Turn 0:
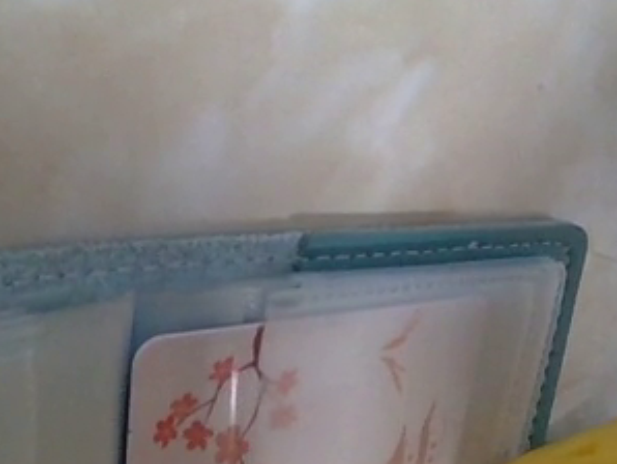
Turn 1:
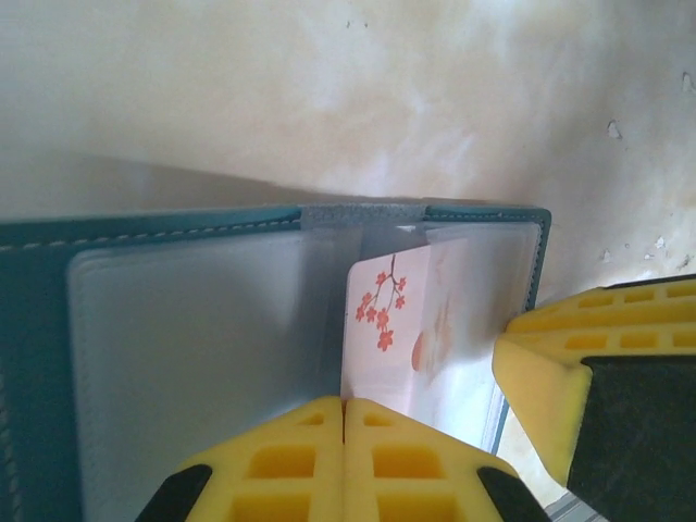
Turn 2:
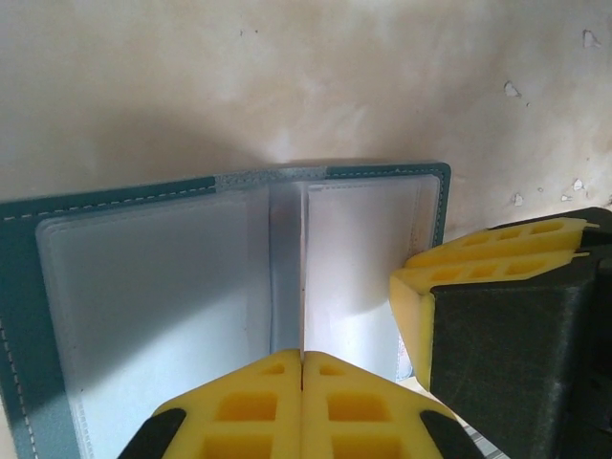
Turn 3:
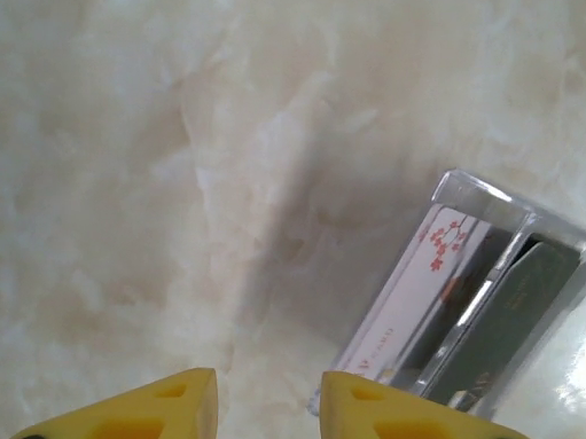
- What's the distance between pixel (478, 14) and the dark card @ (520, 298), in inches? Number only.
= 5
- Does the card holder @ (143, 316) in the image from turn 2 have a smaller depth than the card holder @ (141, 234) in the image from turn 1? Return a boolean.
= False
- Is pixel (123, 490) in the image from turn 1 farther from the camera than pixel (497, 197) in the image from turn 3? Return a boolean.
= False
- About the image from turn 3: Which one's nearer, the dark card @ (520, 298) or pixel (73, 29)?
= dark card @ (520, 298)
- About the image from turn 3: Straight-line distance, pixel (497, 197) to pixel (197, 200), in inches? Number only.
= 6
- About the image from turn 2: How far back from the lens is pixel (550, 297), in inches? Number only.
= 3
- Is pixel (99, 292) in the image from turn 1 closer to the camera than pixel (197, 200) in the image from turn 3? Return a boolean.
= True
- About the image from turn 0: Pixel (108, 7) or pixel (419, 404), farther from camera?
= pixel (419, 404)
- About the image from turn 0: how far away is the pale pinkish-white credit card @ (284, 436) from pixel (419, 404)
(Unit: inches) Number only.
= 1
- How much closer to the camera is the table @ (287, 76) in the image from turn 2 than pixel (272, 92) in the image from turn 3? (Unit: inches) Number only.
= 4
